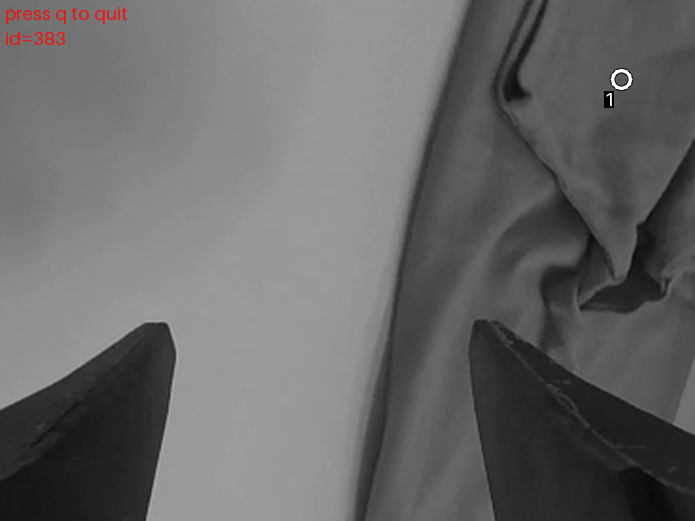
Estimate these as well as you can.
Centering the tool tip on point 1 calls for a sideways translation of 5 in right.
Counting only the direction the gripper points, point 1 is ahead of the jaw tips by 6 in.
